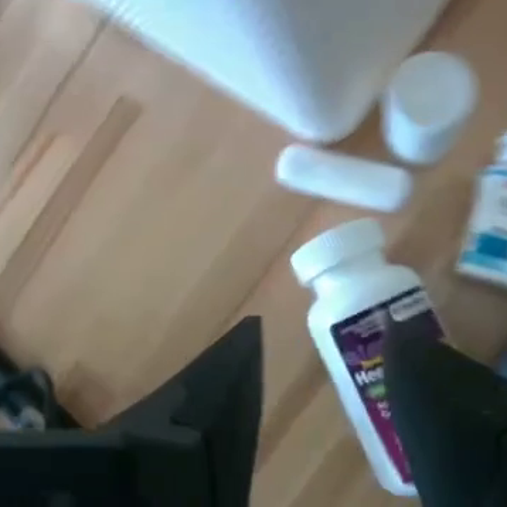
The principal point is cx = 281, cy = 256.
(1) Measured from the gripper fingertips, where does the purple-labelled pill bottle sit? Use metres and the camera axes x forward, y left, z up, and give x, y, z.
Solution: (0.104, -0.031, -0.025)
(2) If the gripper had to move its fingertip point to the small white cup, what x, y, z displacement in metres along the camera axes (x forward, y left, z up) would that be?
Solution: (0.103, -0.060, 0.091)
